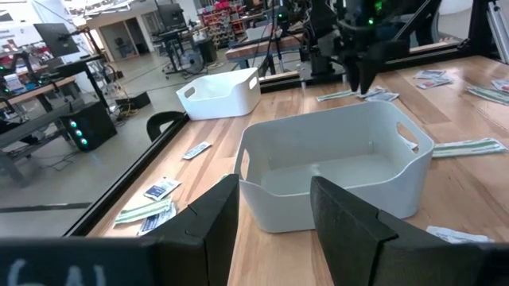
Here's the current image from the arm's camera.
<question>Looking at the image, how far left or right of the fingertips is the white bin near (339, 144)? Answer in a sentence.</question>
<answer>The left-right offset of the white bin near (339, 144) with respect to the end effector is 4.3 inches to the right.</answer>
<question>What is the remaining forward travel for the fingers to reach the white bin near (339, 144)? Answer in a sentence.</question>
<answer>Only counting the approach direction, the white bin near (339, 144) is forward of the fingertip plane by 9.9 inches.</answer>
